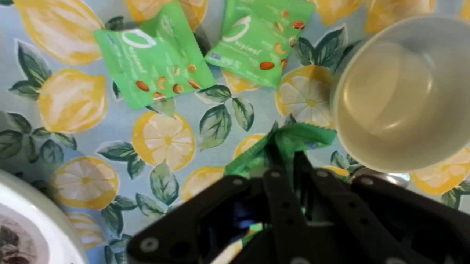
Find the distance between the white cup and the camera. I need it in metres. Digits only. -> 0.297
